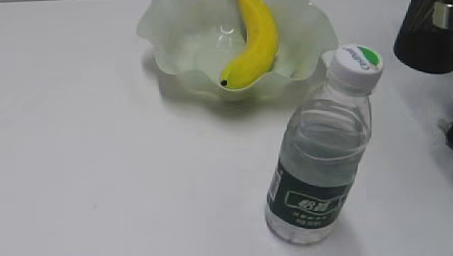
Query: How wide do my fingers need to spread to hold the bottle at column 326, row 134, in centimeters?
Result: 5.3cm
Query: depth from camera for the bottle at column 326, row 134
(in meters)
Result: 0.345m
